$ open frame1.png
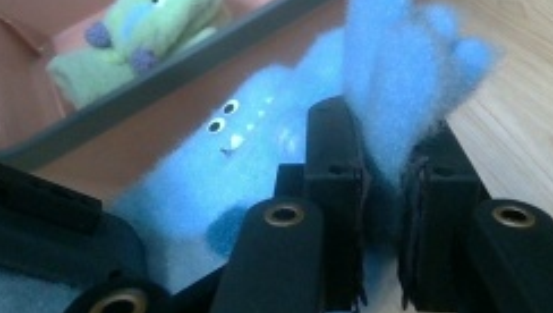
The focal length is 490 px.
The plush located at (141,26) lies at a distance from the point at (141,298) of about 258 mm.
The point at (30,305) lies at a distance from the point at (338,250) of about 72 mm.
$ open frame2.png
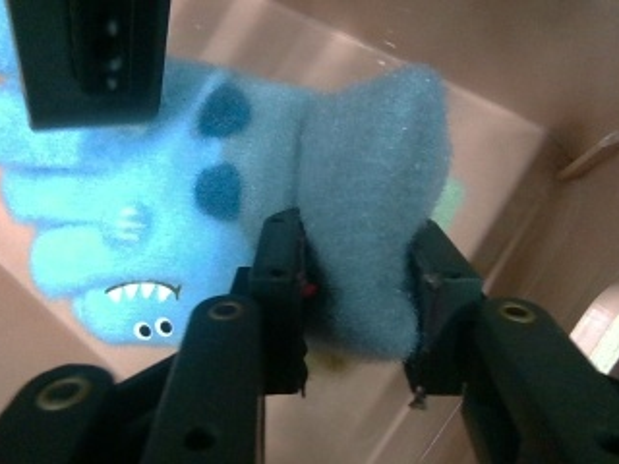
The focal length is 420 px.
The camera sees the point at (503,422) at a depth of 65 mm.
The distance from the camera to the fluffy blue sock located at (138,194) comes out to 115 mm.
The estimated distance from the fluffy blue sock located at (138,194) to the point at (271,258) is 54 mm.
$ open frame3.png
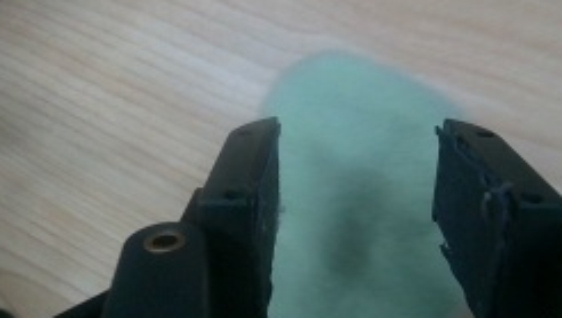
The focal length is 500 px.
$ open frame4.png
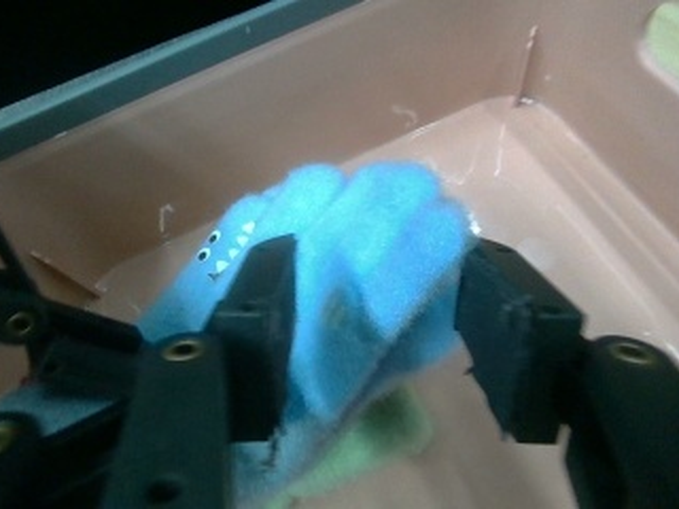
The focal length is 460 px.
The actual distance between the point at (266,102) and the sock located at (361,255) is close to 94 mm.
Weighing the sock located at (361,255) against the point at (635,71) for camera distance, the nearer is the sock located at (361,255).
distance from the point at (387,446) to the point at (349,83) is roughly 142 mm
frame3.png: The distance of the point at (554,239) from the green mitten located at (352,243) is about 68 mm.
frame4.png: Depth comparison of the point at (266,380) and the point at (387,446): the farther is the point at (387,446).
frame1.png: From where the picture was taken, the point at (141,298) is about 59 mm away.
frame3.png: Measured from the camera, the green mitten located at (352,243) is 134 mm away.
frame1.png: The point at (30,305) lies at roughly 110 mm from the camera.
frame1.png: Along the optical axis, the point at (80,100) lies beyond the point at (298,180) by 194 mm.
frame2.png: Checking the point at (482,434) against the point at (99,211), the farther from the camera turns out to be the point at (99,211).
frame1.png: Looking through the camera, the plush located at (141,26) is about 291 mm away.
